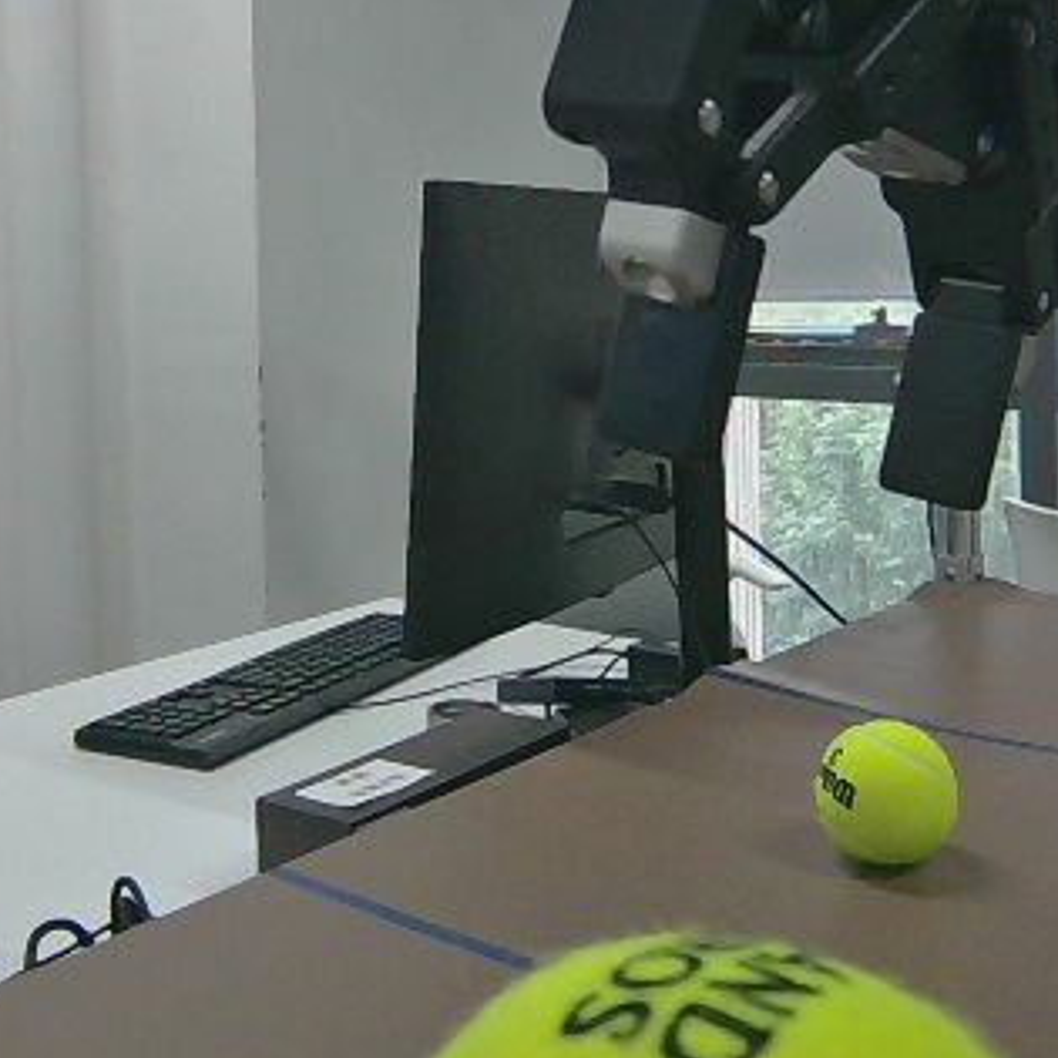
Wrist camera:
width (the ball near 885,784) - 67 mm
